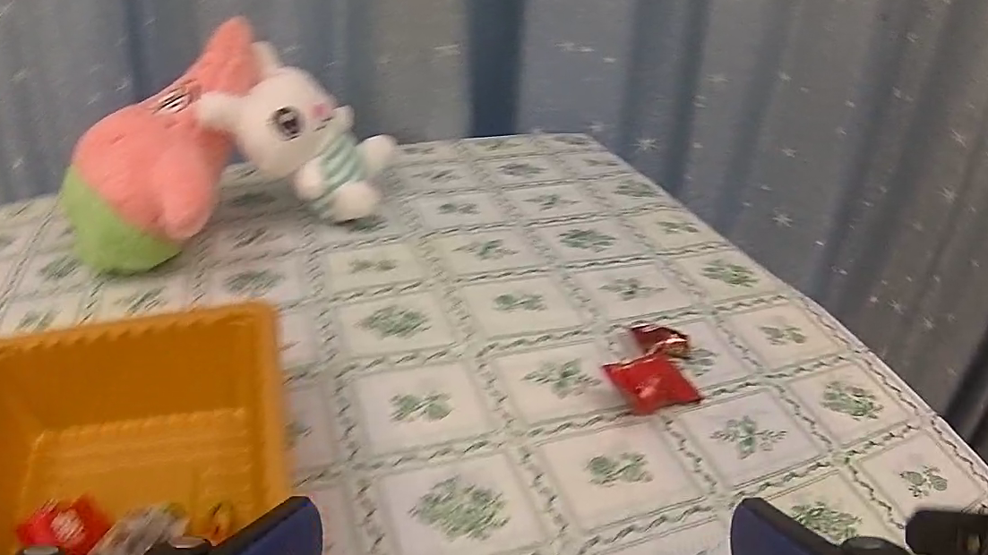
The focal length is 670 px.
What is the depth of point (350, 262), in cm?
55.0
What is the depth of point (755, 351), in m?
0.502
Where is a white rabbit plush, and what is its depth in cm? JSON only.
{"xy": [288, 125], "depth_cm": 52.9}
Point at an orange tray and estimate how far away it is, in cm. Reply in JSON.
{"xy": [134, 412], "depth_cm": 37.9}
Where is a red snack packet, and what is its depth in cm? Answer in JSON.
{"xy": [652, 384], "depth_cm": 42.1}
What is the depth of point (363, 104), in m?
0.813
